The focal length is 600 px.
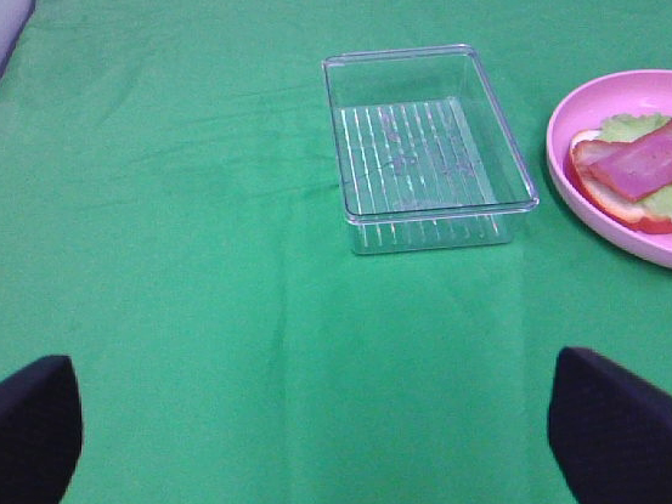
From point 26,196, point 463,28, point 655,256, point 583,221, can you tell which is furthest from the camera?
point 463,28

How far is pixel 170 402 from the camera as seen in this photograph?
377mm

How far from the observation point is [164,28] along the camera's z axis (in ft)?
2.077

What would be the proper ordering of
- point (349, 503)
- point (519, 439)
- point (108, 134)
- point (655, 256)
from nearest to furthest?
point (349, 503) < point (519, 439) < point (655, 256) < point (108, 134)

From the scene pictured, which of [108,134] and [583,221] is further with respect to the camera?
[108,134]

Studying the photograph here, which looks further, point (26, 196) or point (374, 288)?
point (26, 196)

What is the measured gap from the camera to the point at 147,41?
0.618 meters

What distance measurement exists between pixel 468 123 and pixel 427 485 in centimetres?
31.2

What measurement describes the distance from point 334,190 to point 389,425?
0.199m

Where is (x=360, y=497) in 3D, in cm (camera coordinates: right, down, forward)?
(1.3, 13.8, 34.3)

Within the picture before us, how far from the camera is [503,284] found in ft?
1.411

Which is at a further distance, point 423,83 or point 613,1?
point 613,1

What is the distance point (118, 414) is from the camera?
0.373 meters

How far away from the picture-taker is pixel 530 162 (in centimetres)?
50.4

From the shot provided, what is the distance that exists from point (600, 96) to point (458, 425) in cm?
32.2

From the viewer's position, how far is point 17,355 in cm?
39.7

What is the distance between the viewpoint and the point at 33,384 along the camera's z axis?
0.101 metres

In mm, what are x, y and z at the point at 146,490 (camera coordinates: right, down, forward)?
(-109, 136, 346)

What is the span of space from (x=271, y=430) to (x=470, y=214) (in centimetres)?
19.5

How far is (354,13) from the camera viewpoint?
646 millimetres

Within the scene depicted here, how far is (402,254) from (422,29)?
29.6 cm

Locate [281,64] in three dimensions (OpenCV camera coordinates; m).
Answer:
(-0.054, -0.186, 0.591)

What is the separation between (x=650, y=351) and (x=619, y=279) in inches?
2.21
